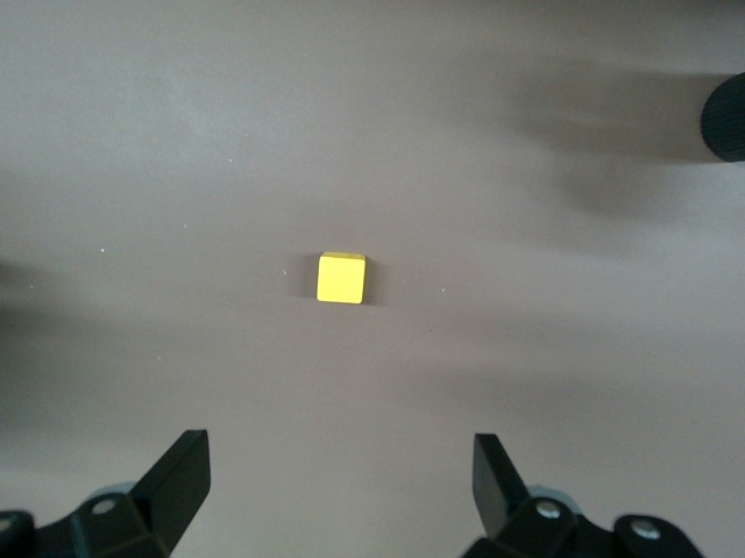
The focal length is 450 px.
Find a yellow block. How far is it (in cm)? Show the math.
Location: (340, 270)
Edges: (339, 301), (342, 253)
Size in pixels = √((342 - 339)² + (301 - 253)²) = 48 px
Actual size ≈ 5.2 cm
Distance from the camera = focal length · actual size / size in pixels = 450 · 5.2 / 48 = 48.8 cm
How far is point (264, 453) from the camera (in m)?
0.589
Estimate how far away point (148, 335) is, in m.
0.561
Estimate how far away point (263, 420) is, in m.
0.581
